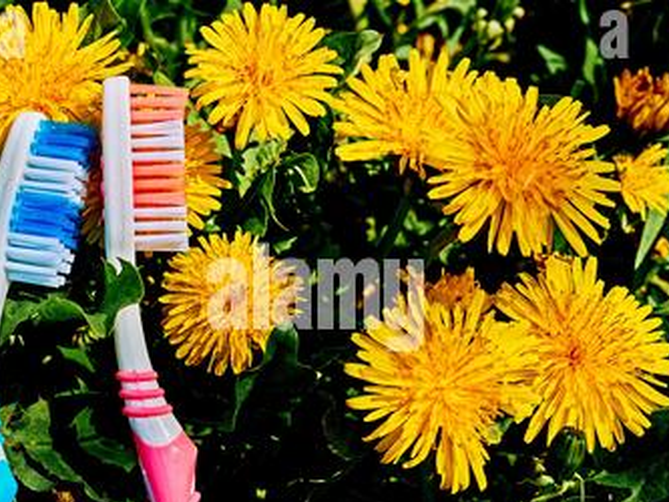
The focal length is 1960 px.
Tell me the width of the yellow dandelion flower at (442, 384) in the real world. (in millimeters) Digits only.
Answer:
46
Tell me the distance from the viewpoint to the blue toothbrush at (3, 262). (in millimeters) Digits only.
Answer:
462
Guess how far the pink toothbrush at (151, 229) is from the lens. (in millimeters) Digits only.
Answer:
464
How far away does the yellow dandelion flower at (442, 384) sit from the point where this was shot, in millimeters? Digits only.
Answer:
441
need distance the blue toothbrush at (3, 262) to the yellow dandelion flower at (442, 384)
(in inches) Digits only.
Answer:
4.3
